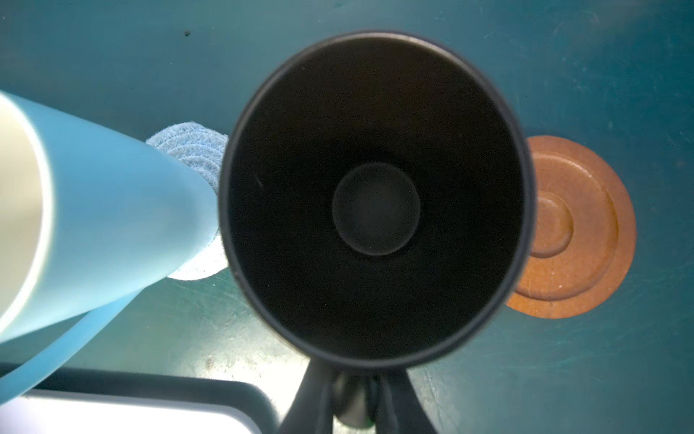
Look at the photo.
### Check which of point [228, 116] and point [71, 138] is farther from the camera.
point [228, 116]

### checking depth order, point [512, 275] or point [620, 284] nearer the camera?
point [512, 275]

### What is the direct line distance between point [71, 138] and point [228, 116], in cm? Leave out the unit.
11.2

